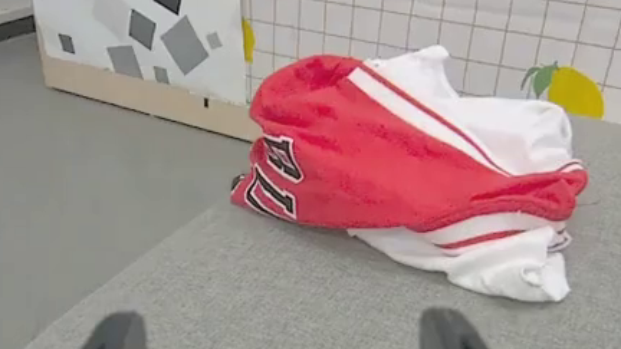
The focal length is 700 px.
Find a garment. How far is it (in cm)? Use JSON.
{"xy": [407, 167], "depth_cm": 35.6}
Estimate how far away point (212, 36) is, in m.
1.276
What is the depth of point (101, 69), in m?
1.468
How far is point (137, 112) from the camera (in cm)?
149.2
